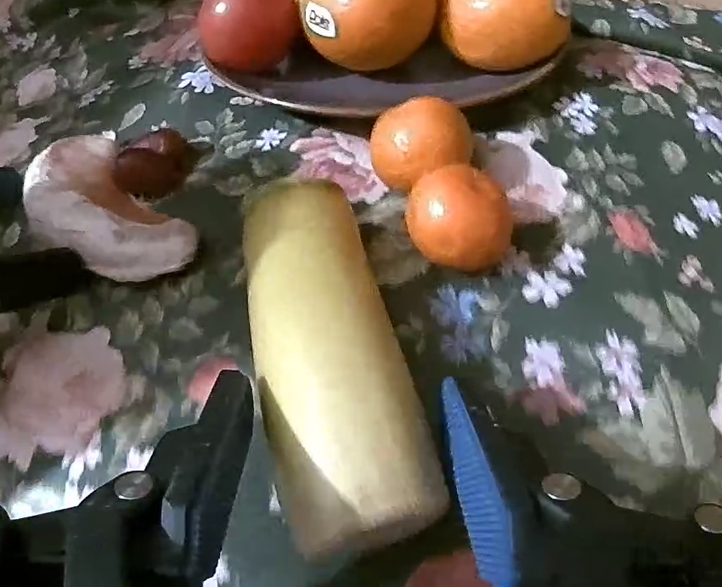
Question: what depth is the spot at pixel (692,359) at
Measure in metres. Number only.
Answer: 0.133

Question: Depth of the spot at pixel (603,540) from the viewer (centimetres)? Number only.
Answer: 6.5

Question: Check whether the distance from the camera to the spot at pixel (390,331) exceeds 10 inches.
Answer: no

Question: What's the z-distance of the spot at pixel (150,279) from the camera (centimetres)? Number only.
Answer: 17.2

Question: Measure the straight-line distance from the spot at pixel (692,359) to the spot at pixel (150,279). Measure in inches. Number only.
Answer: 7.0

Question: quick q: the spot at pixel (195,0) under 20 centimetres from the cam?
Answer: no

